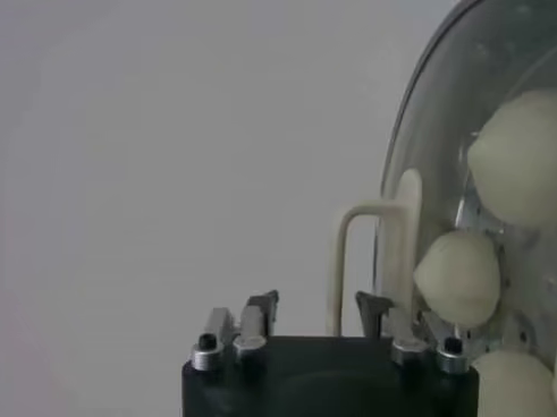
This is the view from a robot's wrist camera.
camera range to the lid at pixel (474, 69) - 232 mm
the spot at pixel (427, 155) z distance from camera - 293 mm
the spot at pixel (413, 156) depth - 296 mm
the spot at pixel (393, 113) distance to camera - 463 mm
